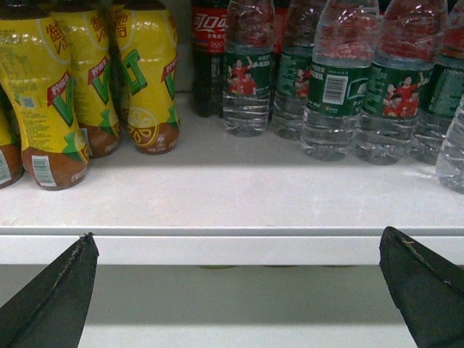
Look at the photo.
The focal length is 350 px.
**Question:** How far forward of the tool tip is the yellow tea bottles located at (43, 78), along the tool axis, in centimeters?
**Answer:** Around 23.5 centimeters forward.

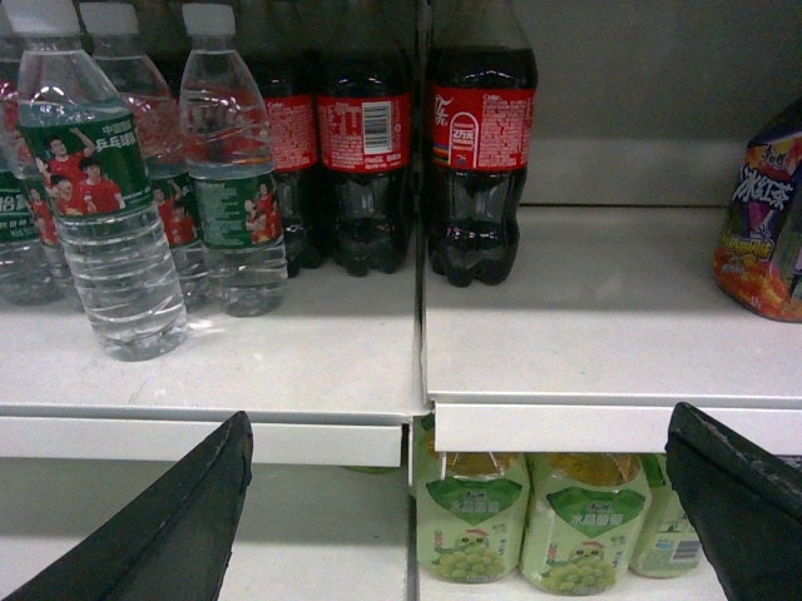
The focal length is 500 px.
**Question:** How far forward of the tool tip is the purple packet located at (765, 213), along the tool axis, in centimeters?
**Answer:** Around 29.1 centimeters forward.

